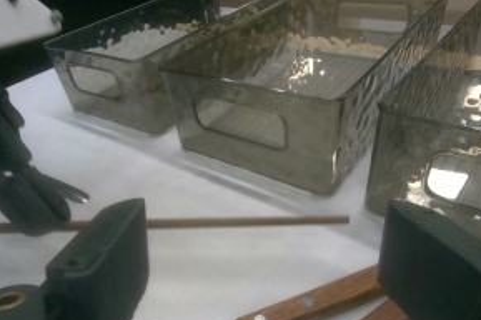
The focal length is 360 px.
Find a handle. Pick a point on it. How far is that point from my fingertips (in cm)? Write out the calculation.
Where the fingertips would meet: pixel (259, 217), depth ≈ 11.2 cm
Handle: pixel (355, 289), depth ≈ 19.1 cm
Forward = object depth - fingertip depth = 19.1 - 11.2 = 7.9 cm
Right of the fingertips ≈ 5.7 cm
Down from the fingertips ≈ 4.2 cm
Total distance = sqrt(forward^2 + right^2 + down^2) = sqrt(7.9^2 + 5.7^2 + 4.2^2) = 10.6 cm
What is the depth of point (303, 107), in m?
0.222
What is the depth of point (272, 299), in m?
0.205
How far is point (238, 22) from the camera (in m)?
0.370
